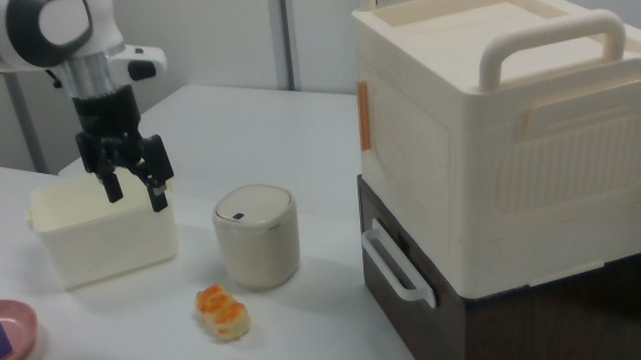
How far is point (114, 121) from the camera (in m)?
0.868
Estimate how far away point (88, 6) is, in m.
0.797
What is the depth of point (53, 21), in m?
0.738
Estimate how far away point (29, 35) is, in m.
0.724
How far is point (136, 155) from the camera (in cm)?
90.8
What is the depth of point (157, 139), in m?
0.880
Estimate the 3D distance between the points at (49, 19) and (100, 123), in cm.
16.0
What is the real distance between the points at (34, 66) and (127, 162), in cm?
18.3
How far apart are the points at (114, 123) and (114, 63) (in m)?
0.075
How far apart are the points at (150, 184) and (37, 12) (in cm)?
25.5
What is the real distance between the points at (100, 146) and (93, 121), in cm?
6.6
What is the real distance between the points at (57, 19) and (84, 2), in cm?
4.6
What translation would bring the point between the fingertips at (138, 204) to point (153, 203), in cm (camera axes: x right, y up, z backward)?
2.8, -0.1, 4.3
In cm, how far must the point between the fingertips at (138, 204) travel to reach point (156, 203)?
5.1
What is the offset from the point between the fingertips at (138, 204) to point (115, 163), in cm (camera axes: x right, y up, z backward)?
-2.4, 5.3, 3.8
